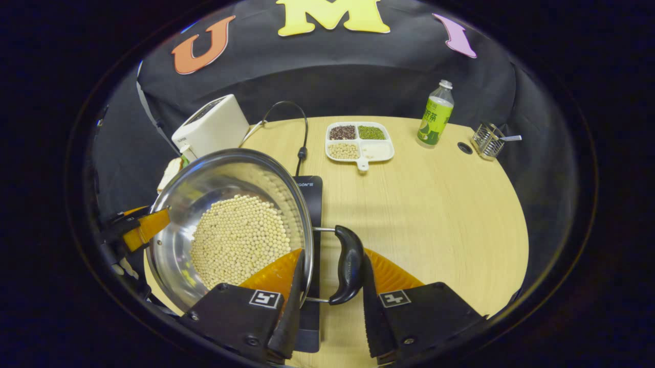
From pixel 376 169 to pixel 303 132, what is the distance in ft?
0.78

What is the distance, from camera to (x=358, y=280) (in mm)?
108

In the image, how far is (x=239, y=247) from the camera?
0.18m

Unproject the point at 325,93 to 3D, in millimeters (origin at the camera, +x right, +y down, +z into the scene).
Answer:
(-14, -359, 469)

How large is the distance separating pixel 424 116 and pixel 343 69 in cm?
31.1

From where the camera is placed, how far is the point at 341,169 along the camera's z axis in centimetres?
35.1

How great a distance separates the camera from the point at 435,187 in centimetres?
30.3

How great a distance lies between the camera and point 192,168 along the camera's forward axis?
0.19m

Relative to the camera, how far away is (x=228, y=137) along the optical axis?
354 millimetres

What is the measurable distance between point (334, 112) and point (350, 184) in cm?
36.7

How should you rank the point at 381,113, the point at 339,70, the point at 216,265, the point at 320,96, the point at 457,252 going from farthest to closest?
the point at 381,113 > the point at 320,96 > the point at 339,70 > the point at 457,252 > the point at 216,265

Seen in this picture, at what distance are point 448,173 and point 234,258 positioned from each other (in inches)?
18.37

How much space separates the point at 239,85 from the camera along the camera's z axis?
0.39m

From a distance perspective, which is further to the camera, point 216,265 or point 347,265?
point 216,265

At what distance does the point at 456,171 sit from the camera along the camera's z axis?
0.32 metres

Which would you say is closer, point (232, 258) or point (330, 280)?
point (232, 258)

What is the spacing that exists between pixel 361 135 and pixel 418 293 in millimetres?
395

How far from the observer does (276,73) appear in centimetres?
37.8

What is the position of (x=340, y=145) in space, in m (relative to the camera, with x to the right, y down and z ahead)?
(0.025, -0.113, 0.372)

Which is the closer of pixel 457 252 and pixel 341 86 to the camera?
pixel 457 252

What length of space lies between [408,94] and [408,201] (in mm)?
481

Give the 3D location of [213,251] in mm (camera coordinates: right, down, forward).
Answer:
(-170, 106, 180)

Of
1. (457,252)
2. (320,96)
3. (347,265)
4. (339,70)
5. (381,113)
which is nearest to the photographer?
(347,265)
